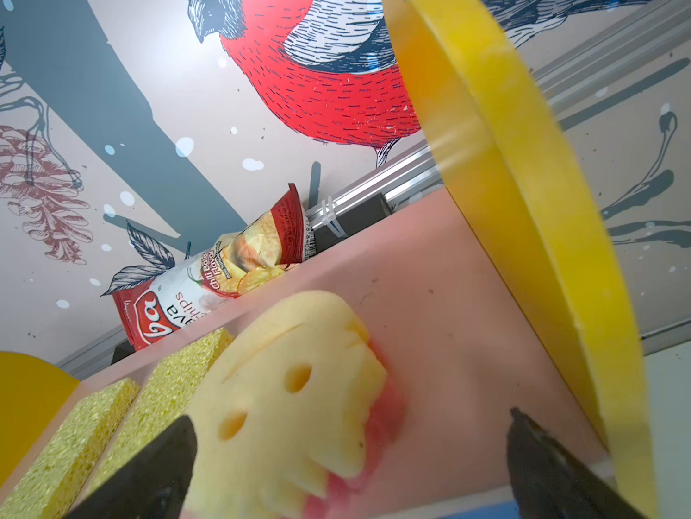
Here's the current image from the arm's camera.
Query: To shove the yellow sponge @ (43, 495) toward the middle of the image, which side of it do you press on, left or right?
A) right
B) left
Result: B)
Query: If a marble started at the yellow sponge @ (43, 495) and rolled straight toward the right edge of the photo, would it cross the photo's centre line?
A) yes
B) no
Result: A)
